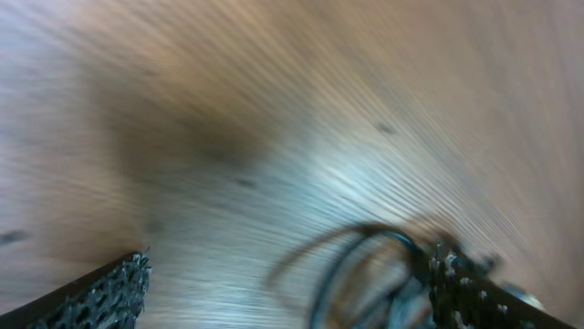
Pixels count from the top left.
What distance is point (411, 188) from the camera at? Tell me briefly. Roughly 161 mm.
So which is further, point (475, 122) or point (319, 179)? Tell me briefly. Looks like point (475, 122).
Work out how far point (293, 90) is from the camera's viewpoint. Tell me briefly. The depth is 104 mm.
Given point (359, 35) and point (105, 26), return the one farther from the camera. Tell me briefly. My answer is point (359, 35).
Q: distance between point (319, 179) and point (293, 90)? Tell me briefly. I get 40 mm.
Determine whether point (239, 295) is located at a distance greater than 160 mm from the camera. no
